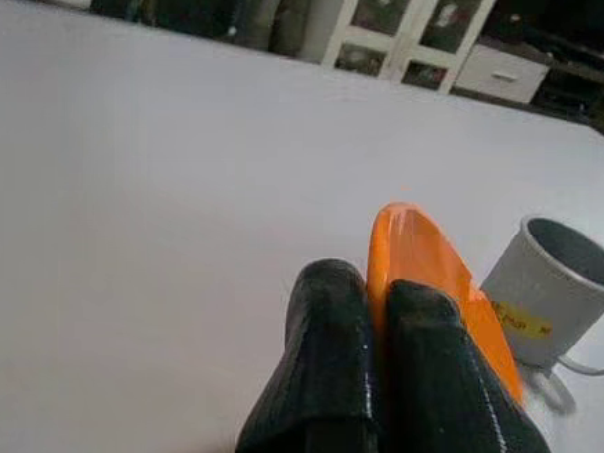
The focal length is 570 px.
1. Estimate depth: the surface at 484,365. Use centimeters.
It's about 6.8 cm away.
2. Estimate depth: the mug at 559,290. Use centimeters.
It's about 33.4 cm away.
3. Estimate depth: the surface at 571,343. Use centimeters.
It's about 35.3 cm away.
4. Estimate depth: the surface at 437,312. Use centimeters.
It's about 7.7 cm away.
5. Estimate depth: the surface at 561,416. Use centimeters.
It's about 33.5 cm away.
